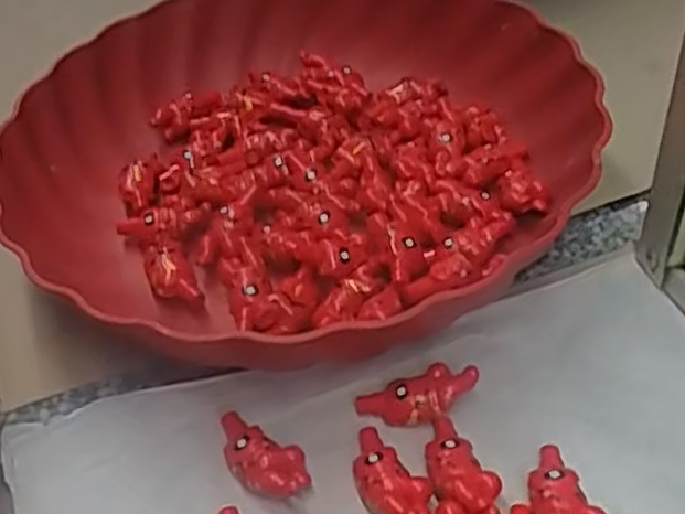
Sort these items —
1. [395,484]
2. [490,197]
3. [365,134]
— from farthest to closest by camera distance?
[365,134], [490,197], [395,484]

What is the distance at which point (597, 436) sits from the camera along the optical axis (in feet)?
0.96

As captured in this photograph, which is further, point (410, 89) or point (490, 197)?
point (410, 89)

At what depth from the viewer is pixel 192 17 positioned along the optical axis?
1.418 ft

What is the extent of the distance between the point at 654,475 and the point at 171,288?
189 millimetres

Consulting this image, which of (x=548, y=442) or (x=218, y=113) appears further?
(x=218, y=113)

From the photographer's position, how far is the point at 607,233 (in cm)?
35.9

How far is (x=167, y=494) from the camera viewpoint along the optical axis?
284mm

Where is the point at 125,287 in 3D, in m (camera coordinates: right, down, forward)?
(-0.091, 0.013, 0.357)

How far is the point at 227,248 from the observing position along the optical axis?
13.79 inches

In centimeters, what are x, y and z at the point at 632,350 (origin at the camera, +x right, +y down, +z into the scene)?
(10.5, 3.4, 31.4)

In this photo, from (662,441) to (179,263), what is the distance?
19.1cm

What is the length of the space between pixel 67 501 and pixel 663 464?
198mm

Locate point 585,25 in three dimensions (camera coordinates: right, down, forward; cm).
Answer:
(14.1, -13.4, 50.9)

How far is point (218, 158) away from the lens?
0.39 metres

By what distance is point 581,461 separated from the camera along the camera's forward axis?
0.29m

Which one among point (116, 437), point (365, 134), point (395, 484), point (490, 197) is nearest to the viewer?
point (395, 484)

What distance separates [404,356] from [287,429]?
0.164ft

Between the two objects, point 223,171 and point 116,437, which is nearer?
point 116,437

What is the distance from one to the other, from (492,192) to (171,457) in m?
0.17

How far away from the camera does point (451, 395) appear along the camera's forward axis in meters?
0.30

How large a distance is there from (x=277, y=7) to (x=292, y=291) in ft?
0.59

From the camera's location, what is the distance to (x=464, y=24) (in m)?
0.42
